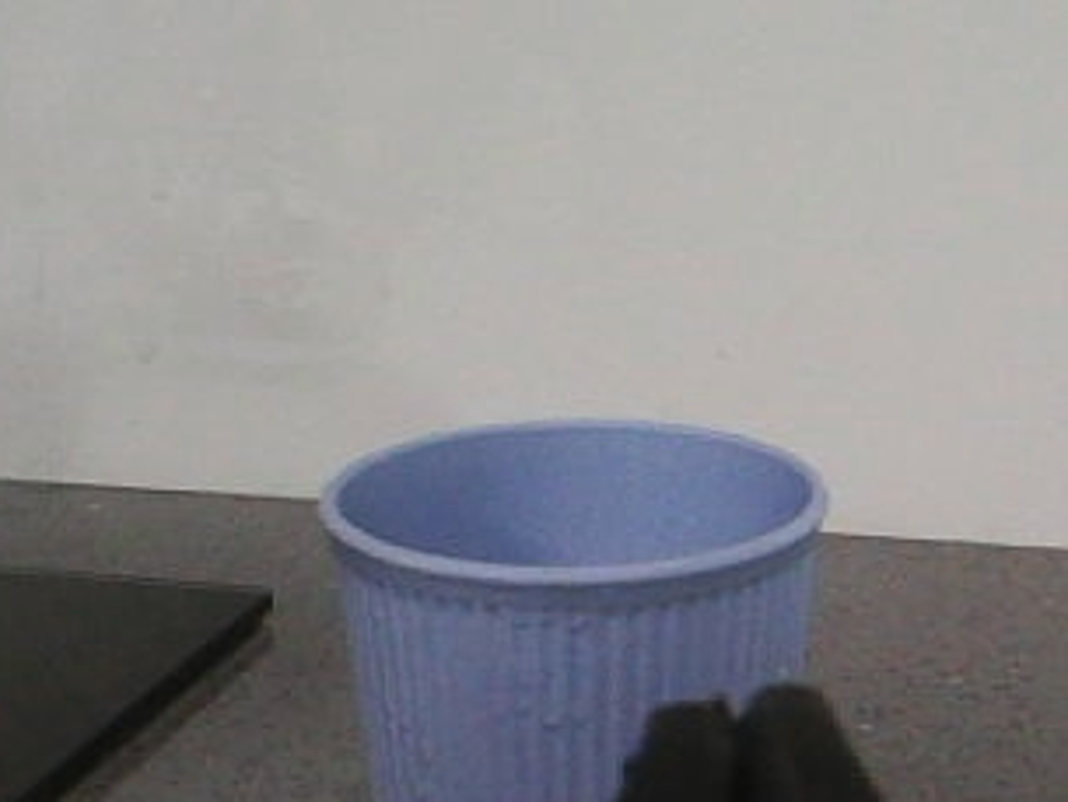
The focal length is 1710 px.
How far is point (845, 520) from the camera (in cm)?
58.9
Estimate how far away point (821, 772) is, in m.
0.094
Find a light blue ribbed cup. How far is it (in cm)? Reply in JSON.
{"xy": [572, 712], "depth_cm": 24.9}
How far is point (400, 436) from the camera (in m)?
0.605
